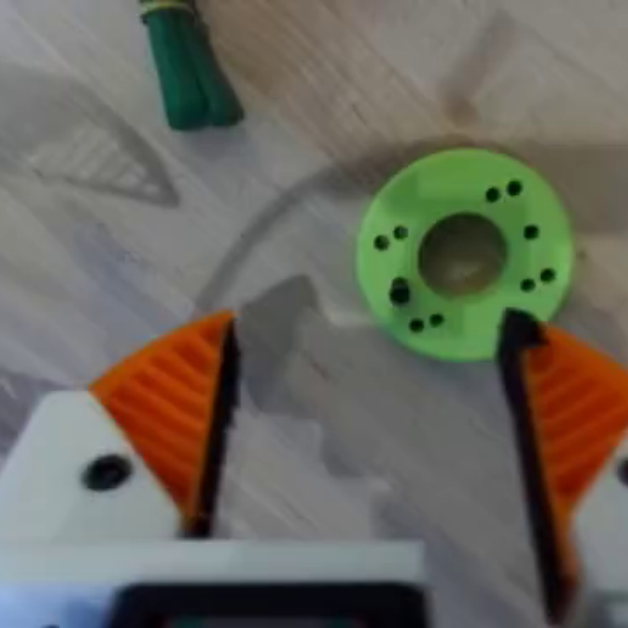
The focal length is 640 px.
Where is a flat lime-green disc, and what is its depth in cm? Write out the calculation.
Position in the image: (473, 323)
Opposite edges: (371, 314), (554, 192)
Apparent span = √((554 − 371)² + (314 − 192)²) = 220 px
Real span ≈ 8.8 cm
Distance = focal length × real span / apparent span = 640 × 8.8 / 220 = 25.6 cm
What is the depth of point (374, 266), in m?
0.261
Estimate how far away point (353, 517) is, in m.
0.306
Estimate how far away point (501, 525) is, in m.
0.302
